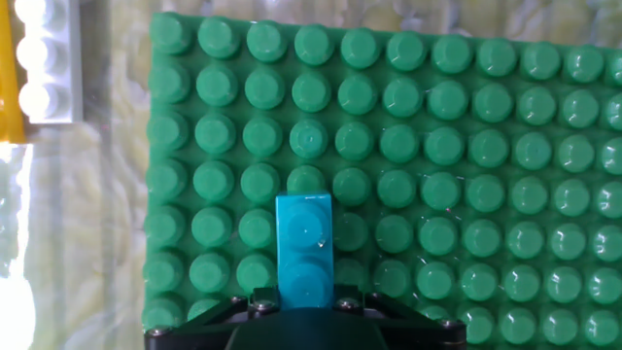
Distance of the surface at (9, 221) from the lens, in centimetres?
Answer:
~34.9 centimetres
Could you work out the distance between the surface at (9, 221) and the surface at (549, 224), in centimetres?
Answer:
~41.4 centimetres
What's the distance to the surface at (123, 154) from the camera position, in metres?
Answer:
~0.351 metres
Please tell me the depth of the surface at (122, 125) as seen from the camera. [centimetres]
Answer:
~35.0 centimetres
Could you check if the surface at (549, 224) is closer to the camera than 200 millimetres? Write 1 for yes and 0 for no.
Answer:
0
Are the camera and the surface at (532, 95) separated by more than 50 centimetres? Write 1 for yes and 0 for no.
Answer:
0
